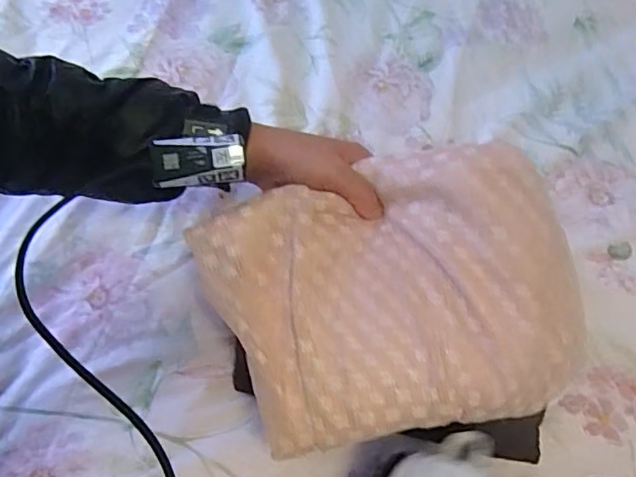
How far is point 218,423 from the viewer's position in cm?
47.5

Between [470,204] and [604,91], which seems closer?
[470,204]

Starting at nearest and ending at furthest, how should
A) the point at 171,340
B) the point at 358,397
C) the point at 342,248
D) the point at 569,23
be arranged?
the point at 358,397 → the point at 342,248 → the point at 171,340 → the point at 569,23

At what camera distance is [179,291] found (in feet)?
1.659

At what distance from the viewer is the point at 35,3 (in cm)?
63.0

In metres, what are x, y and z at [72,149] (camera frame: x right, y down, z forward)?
(-0.176, -0.064, 0.374)

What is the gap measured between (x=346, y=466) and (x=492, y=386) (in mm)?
165

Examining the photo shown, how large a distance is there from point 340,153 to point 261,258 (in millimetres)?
111

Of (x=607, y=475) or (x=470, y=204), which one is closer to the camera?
(x=470, y=204)

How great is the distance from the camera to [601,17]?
731mm

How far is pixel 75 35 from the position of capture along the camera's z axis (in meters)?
0.626

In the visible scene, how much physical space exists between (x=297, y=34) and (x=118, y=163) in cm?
34.2

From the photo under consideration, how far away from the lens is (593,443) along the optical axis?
0.509 metres

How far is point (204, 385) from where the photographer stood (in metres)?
0.485

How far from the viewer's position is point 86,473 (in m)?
0.446

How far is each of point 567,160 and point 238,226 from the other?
0.413 m

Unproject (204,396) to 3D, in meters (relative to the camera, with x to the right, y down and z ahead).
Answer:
(-0.104, 0.144, 0.481)

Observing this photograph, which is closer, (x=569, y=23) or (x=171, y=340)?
(x=171, y=340)

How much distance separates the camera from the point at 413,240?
42.1cm

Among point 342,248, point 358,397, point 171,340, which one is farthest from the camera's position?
point 171,340

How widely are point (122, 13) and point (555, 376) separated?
1.977 ft

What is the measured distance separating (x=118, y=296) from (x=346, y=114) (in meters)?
0.322

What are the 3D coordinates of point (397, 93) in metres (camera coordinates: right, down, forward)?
(0.092, -0.170, 0.639)
